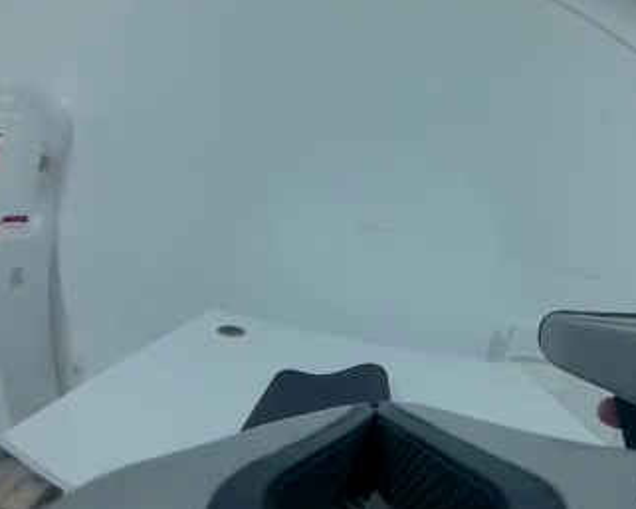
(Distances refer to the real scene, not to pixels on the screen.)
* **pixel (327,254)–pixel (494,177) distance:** 0.596 m
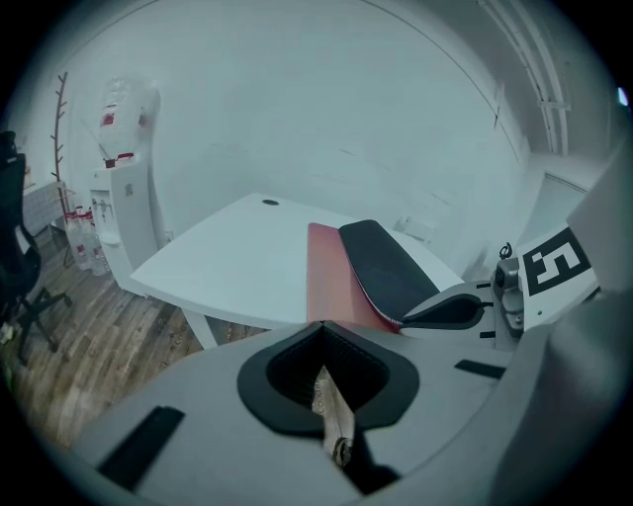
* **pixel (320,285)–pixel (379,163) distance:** 0.823 m
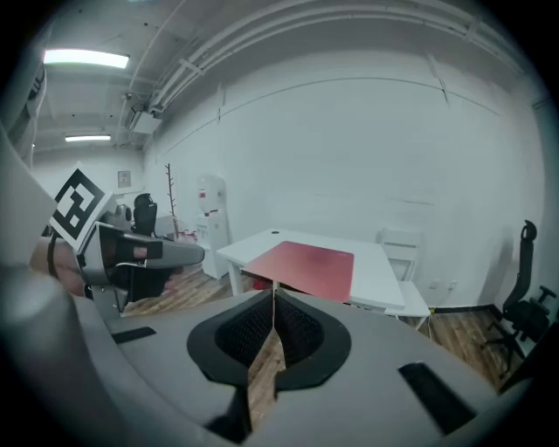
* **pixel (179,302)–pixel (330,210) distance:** 1.820 m
